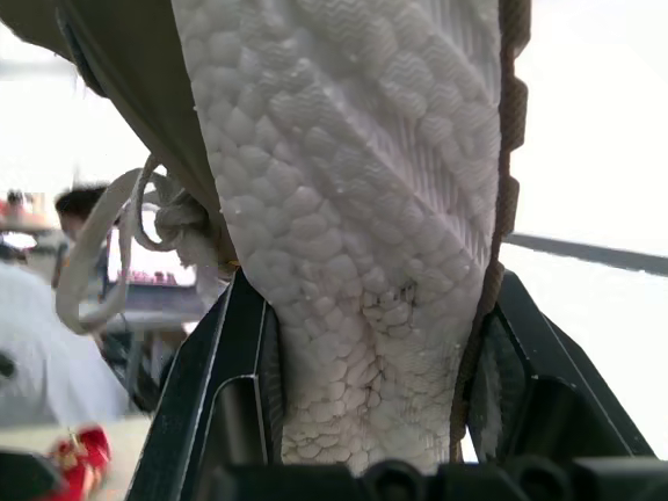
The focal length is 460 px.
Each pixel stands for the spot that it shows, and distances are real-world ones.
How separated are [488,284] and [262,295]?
3.5 centimetres

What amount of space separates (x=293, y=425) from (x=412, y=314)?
0.109ft

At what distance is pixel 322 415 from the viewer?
0.081 meters

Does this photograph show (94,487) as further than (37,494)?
Yes

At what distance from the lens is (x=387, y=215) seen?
0.061 meters

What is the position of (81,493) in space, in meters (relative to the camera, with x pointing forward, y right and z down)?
(0.518, -0.292, 0.282)

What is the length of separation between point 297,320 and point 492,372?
0.032m

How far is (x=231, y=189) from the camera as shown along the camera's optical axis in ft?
0.213

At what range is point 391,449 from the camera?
0.089 m

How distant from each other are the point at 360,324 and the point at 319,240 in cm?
1.6

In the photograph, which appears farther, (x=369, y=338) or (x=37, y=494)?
(x=37, y=494)

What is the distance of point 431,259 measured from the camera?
2.54 inches

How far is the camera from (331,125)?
0.058 m

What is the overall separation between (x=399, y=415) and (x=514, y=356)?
0.096 ft

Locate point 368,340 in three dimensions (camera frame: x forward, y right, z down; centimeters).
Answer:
(7.4, 0.5, 1.4)

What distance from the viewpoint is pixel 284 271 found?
66mm

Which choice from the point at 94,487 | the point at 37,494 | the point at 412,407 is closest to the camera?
the point at 412,407

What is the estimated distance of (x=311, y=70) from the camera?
0.057 metres

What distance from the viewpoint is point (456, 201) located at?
63 millimetres

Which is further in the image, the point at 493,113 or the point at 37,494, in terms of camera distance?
the point at 37,494

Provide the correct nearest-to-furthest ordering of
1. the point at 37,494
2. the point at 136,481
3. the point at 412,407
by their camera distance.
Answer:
the point at 136,481 → the point at 412,407 → the point at 37,494

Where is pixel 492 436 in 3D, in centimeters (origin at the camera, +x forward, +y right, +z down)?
(7.1, 2.5, 2.9)
